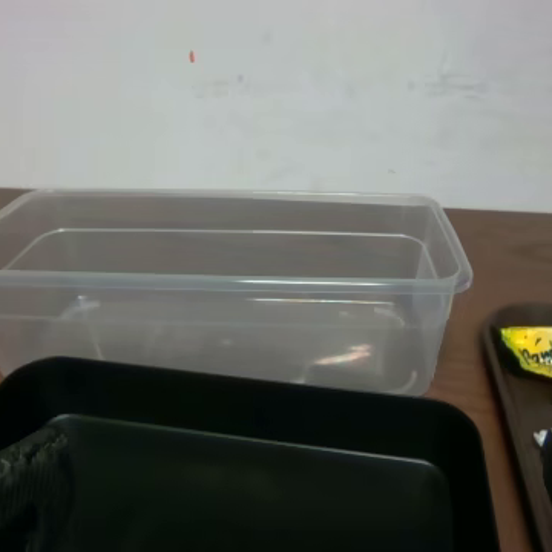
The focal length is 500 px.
Q: Should the gripper translate right or left in the image frame to decrease separation from the tub seen at <212, 284>?
A: Left
Q: Looking at the picture, is the tub seen at <212, 284> down or up from the black tray seen at <258, 462>? Just say which.
A: Up
Q: So, is the black tray seen at <258, 462> currently left of my fingers? Return a boolean.
A: True
